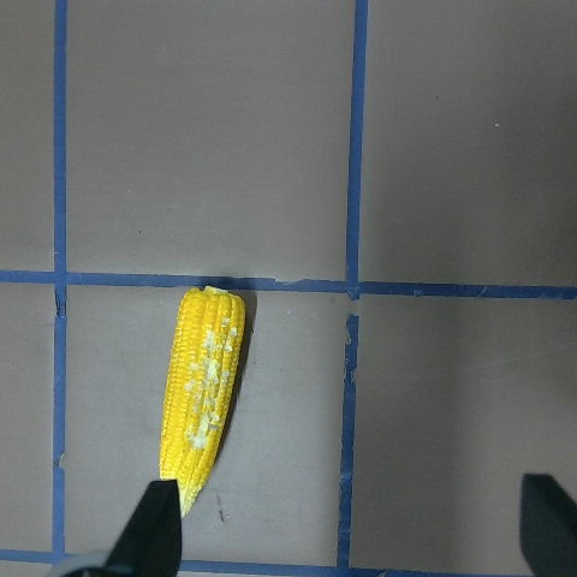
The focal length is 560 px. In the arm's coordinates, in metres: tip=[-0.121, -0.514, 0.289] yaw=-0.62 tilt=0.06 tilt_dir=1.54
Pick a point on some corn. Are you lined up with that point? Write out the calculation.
Corn: at (212, 315)
Going straight down, the gripper lands at: (331, 342)
Gap right in the picture ≈ -0.089 m
Gap up in the picture ≈ 0.028 m
Picture right, in the arm's axes = (cos(yaw), sin(yaw)) = (cos(-0.62), sin(-0.62)) = (0.814, -0.581)
Picture up, in the arm's axes = (-sin(yaw), cos(yaw)) = (0.581, 0.814)
Move = gap right × picture right + gap up × picture up = -0.089 × (0.814, -0.581) + 0.028 × (0.581, 0.814) = (-0.056, 0.075) m
Target = tip + move = (-0.121, -0.514) + (-0.056, 0.075) = (-0.177, -0.439) m
Distance to move = √((-0.056)² + 0.075²) = 0.094 m
Lined up (within 0.02 m)? 0.094 ≥ 0.02, so no
